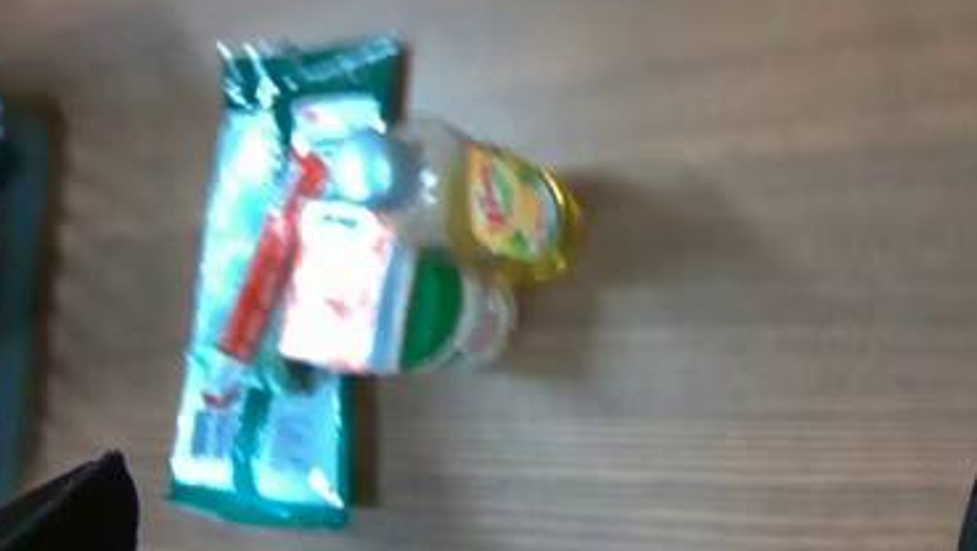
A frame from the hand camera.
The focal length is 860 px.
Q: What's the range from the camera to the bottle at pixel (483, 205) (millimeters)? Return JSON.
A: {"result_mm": 372}
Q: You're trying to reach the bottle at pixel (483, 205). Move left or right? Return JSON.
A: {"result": "left"}
